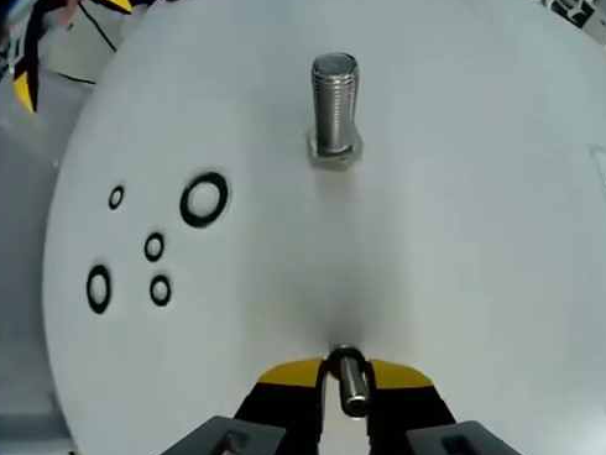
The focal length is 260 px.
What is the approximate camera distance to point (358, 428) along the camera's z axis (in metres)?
0.109

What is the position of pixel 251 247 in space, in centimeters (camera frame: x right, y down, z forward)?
(-2.8, 1.1, 14.2)

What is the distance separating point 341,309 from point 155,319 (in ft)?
0.376

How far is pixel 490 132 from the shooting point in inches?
5.75

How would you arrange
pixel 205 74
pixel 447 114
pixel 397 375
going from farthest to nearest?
pixel 205 74 > pixel 447 114 > pixel 397 375

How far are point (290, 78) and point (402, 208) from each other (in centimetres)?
12.6

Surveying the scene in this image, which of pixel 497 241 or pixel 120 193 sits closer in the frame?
pixel 497 241

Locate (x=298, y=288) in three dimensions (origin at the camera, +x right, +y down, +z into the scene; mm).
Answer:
(-3, 32, 133)

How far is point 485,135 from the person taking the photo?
14.6 centimetres

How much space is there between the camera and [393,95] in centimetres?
16.1

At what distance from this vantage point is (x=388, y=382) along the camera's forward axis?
0.076 metres

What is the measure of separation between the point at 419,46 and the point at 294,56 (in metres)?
0.111

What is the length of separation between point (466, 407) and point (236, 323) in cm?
14.2

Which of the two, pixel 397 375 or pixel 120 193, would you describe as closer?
pixel 397 375

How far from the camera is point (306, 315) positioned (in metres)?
0.129

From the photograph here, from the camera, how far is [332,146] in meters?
0.134

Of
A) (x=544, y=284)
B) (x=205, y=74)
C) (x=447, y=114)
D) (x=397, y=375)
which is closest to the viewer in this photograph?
(x=397, y=375)

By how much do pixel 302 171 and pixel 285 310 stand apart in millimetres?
79

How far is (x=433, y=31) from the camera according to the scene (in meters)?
0.184

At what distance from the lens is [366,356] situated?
0.119 meters

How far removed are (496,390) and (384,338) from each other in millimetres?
85

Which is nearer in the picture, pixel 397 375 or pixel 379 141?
pixel 397 375

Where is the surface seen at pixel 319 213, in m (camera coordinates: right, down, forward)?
(0.009, -0.008, 0.143)
